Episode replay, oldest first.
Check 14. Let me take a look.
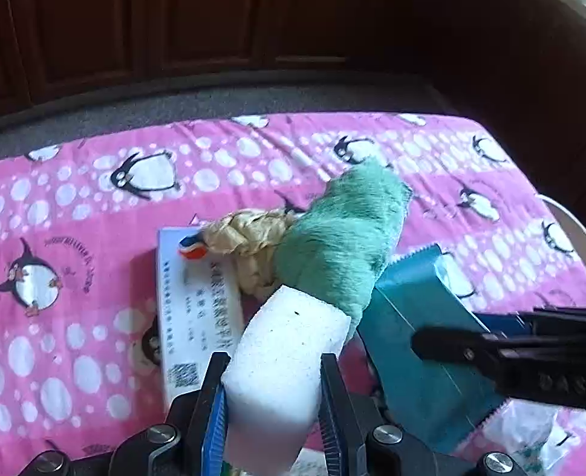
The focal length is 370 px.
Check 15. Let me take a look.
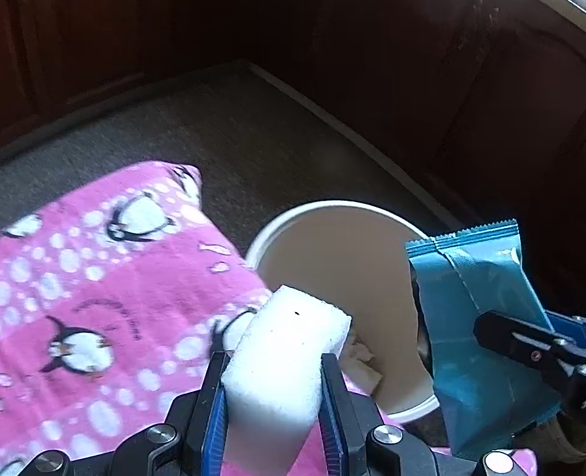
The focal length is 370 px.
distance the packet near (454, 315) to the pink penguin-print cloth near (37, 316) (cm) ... 26.6
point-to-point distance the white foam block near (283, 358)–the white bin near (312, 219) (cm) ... 34.4
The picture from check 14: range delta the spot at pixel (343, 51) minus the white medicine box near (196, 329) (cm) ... 112.8
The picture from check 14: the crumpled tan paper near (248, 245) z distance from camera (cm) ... 20.2
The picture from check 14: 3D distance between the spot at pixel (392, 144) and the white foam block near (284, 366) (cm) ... 30.0
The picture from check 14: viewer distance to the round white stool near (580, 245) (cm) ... 52.9
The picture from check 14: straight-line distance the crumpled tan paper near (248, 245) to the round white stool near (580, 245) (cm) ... 63.7
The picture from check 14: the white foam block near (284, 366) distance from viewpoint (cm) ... 10.6
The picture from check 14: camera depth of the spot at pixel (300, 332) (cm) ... 12.0
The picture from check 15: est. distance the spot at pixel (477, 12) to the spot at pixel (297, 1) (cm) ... 62.8
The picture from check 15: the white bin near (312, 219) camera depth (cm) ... 44.6
